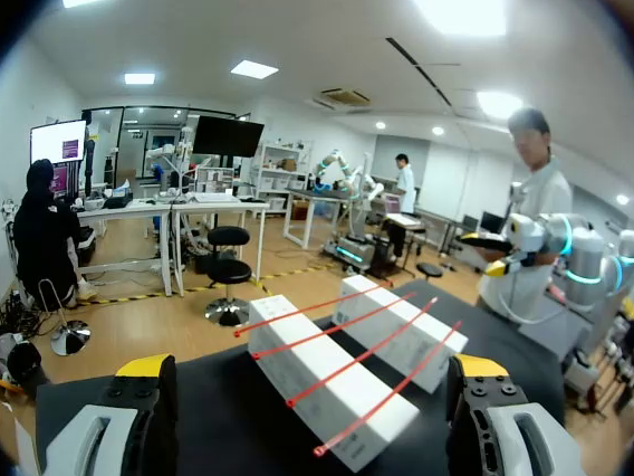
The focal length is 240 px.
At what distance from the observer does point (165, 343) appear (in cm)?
116.1

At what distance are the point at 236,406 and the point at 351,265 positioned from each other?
2.710 metres

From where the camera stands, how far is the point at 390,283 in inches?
106.23

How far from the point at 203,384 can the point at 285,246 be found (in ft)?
10.043

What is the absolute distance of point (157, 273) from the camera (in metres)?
1.933

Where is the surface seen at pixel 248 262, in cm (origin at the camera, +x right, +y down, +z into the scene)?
(-78.6, 26.9, 262.3)

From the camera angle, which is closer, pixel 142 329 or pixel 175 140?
pixel 142 329

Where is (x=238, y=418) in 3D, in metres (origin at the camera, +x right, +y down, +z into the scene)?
(-0.110, 0.248, 0.245)

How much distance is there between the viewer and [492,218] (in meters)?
3.289

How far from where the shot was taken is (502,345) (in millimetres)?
489

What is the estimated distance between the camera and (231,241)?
1.636 meters

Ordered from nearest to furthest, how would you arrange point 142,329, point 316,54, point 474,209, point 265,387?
point 265,387 < point 142,329 < point 316,54 < point 474,209

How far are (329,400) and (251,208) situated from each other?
1746 mm

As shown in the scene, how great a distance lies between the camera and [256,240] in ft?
11.082

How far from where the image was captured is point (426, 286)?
82.7 cm

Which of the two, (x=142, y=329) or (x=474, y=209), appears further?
(x=474, y=209)

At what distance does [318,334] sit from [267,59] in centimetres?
355.6
